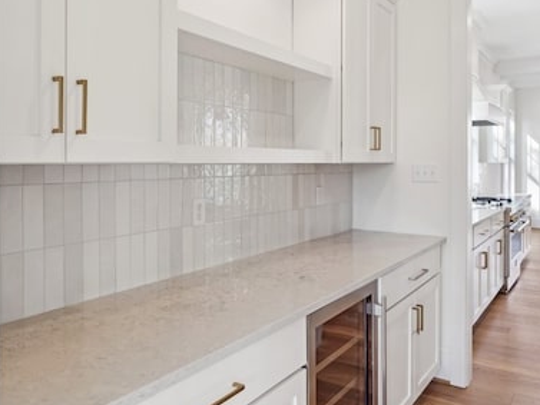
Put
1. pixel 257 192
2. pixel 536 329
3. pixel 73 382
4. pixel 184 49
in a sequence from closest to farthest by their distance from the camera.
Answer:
1. pixel 73 382
2. pixel 184 49
3. pixel 257 192
4. pixel 536 329

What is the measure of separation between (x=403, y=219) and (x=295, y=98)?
99cm

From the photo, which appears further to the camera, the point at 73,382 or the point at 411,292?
the point at 411,292

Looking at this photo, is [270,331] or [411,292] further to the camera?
[411,292]

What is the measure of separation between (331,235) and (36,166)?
1.74m

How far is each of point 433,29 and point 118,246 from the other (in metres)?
2.09

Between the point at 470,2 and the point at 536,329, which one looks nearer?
the point at 470,2

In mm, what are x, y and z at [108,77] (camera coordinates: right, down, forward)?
(-404, -314, 1195)

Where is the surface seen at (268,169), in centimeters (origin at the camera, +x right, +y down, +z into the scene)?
(0, -16, 228)

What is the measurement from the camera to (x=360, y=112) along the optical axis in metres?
2.41

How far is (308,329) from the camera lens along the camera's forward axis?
1462 millimetres

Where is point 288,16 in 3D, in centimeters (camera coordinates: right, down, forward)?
(10, -96, 238)

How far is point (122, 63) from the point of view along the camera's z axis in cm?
123

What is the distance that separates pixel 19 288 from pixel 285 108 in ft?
4.78

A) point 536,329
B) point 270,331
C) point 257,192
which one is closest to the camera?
point 270,331

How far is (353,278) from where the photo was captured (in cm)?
175

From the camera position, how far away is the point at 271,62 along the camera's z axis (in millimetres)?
1942

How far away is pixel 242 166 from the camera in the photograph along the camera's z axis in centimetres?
213

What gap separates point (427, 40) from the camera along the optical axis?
2.64 meters

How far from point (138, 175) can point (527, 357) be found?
2773mm

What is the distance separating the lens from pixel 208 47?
5.59 feet

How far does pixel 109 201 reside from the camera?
1574mm

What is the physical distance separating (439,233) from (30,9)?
7.48ft
